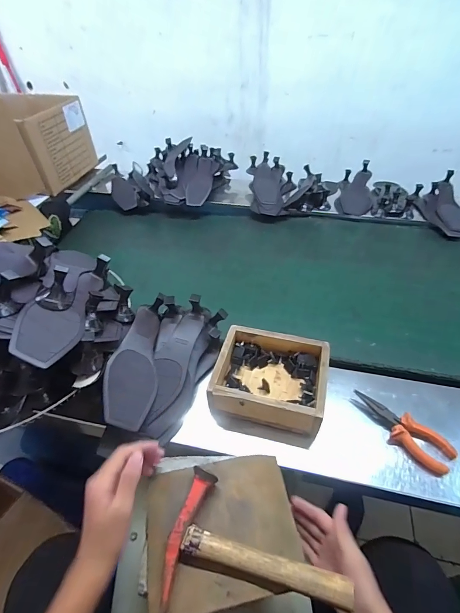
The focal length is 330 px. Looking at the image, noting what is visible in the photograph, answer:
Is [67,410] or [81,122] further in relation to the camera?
[81,122]

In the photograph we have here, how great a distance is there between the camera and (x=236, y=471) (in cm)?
45.3

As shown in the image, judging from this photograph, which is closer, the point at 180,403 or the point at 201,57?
the point at 180,403

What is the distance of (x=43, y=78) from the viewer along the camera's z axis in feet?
5.857

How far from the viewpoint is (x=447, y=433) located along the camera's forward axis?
1.704 feet

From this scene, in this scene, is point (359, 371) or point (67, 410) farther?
point (359, 371)

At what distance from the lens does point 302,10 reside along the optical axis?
1.401 metres

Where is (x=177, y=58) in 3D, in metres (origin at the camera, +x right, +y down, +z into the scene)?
(-0.262, -1.241, 1.650)

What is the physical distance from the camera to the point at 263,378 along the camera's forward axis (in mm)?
570

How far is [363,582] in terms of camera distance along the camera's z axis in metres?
0.399

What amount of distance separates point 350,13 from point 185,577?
1.913m

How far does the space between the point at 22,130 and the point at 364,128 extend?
1.497 meters

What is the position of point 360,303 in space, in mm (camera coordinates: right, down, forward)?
(298, -6, 750)

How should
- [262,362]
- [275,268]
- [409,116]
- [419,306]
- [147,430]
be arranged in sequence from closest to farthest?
[147,430] → [262,362] → [419,306] → [275,268] → [409,116]

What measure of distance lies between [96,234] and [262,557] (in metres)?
0.957

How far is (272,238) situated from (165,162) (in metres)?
0.455

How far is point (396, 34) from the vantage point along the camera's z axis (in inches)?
55.22

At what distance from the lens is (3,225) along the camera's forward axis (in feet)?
2.891

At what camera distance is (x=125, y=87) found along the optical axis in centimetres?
176.6

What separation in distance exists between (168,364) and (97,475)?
209 millimetres

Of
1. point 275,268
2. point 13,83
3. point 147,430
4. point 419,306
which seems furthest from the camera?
point 13,83

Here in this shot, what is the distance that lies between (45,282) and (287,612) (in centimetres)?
59.7

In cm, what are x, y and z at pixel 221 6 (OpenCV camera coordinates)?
(-3.8, -134.7, 147.7)
